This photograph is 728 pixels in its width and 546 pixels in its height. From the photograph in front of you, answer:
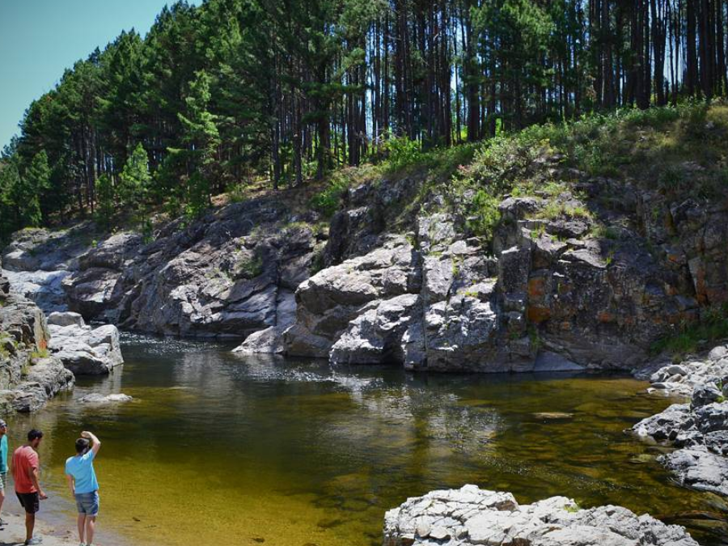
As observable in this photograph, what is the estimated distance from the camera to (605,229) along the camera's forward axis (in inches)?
1178

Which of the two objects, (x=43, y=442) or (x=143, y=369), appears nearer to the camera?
(x=43, y=442)

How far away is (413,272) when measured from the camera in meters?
33.6

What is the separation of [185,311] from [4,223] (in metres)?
44.7

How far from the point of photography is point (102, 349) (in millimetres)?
31519

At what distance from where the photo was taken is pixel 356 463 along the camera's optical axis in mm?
15512

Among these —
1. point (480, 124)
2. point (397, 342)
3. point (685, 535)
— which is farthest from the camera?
point (480, 124)

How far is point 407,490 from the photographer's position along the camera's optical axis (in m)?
13.6

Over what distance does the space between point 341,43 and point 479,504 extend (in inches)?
1845

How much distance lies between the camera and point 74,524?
11861 millimetres

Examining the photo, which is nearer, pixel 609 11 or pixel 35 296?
pixel 609 11

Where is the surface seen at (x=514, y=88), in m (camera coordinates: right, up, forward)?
(11.35, 13.94, 49.27)

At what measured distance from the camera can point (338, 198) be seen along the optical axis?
48283mm

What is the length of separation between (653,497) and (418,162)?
1330 inches

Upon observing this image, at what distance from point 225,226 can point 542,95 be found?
26526mm

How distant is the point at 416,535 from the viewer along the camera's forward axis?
9966 millimetres

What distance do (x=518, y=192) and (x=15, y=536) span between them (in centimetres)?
2752

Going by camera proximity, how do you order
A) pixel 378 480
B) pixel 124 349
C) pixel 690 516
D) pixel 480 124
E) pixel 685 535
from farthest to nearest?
pixel 480 124 → pixel 124 349 → pixel 378 480 → pixel 690 516 → pixel 685 535

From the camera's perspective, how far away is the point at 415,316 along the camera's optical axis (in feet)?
101

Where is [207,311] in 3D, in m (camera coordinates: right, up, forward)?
(-10.51, -2.61, 44.07)

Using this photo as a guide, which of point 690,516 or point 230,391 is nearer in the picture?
point 690,516

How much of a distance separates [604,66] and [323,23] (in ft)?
68.7

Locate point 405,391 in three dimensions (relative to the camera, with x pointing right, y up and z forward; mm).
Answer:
(1569, -4473, 24573)
